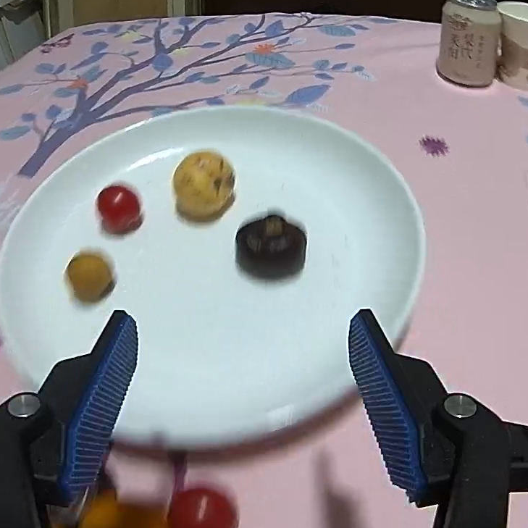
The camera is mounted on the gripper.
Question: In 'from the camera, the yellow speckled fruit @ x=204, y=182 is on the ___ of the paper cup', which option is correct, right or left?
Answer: Left.

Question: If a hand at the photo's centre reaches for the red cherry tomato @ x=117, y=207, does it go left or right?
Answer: Left.

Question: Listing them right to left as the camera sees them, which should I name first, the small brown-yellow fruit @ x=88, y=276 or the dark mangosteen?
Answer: The dark mangosteen.

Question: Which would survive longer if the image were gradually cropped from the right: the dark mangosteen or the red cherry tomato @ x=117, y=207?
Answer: The red cherry tomato.

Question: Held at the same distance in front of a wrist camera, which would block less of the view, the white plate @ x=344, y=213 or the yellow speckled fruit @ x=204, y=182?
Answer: The yellow speckled fruit.

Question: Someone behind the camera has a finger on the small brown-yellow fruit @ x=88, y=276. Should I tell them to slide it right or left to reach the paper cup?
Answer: Right.

